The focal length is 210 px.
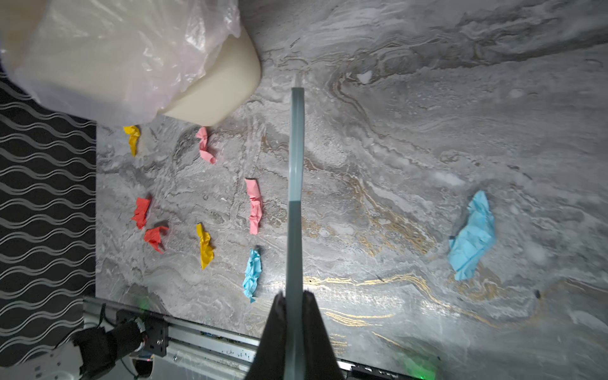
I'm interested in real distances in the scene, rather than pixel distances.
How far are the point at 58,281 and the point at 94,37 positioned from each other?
757mm

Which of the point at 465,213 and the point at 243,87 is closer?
the point at 465,213

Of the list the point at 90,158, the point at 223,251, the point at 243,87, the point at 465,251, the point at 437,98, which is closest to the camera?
the point at 465,251

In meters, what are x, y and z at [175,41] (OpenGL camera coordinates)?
(-0.117, 0.134, -0.213)

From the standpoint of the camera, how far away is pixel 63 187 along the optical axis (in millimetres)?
648

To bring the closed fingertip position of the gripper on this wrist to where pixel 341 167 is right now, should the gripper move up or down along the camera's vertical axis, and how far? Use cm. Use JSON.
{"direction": "up", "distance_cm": 7.7}

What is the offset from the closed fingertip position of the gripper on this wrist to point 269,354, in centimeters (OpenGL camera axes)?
(-0.6, 0.4, 3.2)

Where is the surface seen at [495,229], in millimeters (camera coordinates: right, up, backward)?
(241, -50, -253)

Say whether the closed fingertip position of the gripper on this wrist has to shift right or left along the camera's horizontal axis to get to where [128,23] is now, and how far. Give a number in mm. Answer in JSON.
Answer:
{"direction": "left", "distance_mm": 154}

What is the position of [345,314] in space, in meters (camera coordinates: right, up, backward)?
(0.079, -0.184, -0.323)

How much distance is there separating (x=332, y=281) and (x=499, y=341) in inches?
7.87

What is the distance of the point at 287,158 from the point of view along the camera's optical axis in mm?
378

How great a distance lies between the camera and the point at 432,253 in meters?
0.28

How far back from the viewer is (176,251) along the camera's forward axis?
0.49m

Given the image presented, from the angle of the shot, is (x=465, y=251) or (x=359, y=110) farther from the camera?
(x=359, y=110)

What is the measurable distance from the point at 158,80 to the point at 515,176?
0.42 m

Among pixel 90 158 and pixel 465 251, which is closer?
pixel 465 251

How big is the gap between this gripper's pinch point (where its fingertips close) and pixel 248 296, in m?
0.34

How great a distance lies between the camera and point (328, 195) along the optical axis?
34.2 centimetres

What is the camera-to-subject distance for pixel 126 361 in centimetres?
54.4

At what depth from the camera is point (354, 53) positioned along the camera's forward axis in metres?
0.33

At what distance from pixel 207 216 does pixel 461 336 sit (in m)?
0.45

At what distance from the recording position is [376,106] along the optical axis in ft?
1.04

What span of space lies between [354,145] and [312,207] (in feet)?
0.38

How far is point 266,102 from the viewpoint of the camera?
40.2 cm

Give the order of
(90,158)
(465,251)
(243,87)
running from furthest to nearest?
(90,158) → (243,87) → (465,251)

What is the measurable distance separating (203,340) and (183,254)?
0.568 ft
